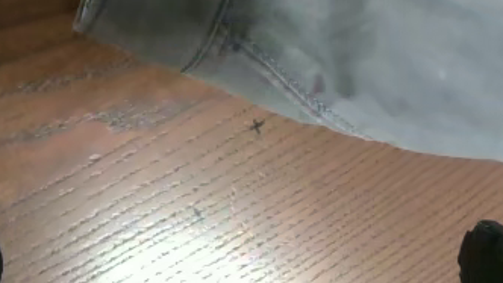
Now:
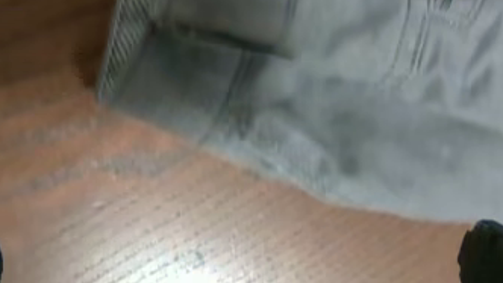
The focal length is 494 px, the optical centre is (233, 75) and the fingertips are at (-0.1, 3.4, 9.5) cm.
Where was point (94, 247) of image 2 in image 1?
[89, 200]
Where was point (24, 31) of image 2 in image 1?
out of view
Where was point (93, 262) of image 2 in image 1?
[87, 216]
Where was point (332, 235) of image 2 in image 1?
[334, 195]
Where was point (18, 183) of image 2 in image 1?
[11, 133]
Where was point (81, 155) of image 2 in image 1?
[76, 106]
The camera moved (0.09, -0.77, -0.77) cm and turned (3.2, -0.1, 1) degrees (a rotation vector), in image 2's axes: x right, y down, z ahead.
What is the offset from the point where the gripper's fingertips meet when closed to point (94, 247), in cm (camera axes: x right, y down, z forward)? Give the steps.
Same point in image 1: (89, 200)
Lens distortion: small
Corrected for the turn = (89, 200) rotated by (-3.2, 0.1, -1) degrees = (90, 232)
Shift in y = 232 - 247 = -15 px
Pixels from centre = 232 - 75 = 157 px
Depth = (focal length × move down - pixels from centre × move ahead) / shift = (494 × (-0.77) - 157 × (-0.77)) / (-15) = (-380.38 - (-120.89)) / (-15) = -259.49 / (-15) = 17.3 cm
Right of the camera = (x - centre x) × depth / focal length = (94 - 233) × 17.3 / 494 = -4.9 cm
Down from the camera = (y - centre y) × depth / focal length = (247 - 75) × 17.3 / 494 = 6.0 cm
From the fingertips = (right, down, depth) - fingertips = (-4.9, 6.0, 17.3) - (-0.1, 3.4, 9.5) = (-4.8, 2.6, 7.8) cm
Between the fingers? no
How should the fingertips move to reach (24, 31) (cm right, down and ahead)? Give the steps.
Same point in image 1: out of view, so can't triangulate
Depth by eye ≈ 16.8 cm
Right of the camera = (x - centre x) × depth / focal length = (24 - 233) × 16.8 / 494 = -7.1 cm
Down from the camera = (y - centre y) × depth / focal length = (31 - 75) × 16.8 / 494 = -1.5 cm
From the fingertips = (right, down, depth) - fingertips = (-7.1, -1.5, 16.8) - (-0.1, 3.4, 9.5) = (-7.0, -4.9, 7.3) cm
Between the fingers? no
